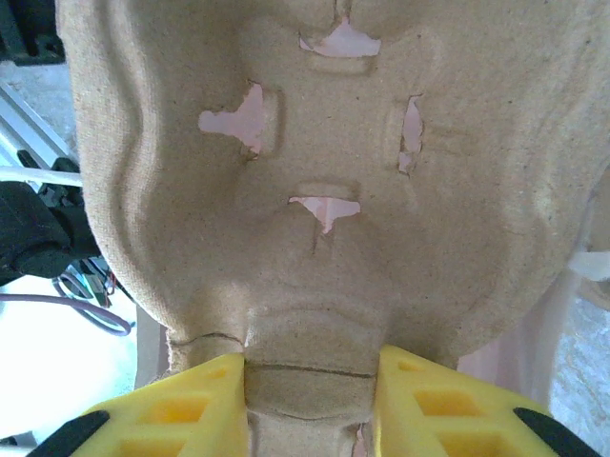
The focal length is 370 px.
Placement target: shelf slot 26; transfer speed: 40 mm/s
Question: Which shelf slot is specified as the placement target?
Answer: Shelf slot 26

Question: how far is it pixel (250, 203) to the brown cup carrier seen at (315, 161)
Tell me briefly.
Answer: Around 22 mm, point to point.

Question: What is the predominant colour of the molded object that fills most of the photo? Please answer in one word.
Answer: Brown

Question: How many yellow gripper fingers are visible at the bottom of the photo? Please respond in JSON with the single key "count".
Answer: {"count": 2}

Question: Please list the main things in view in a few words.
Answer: Molded brown tray, yellow gripper fingers, cables, black equipment

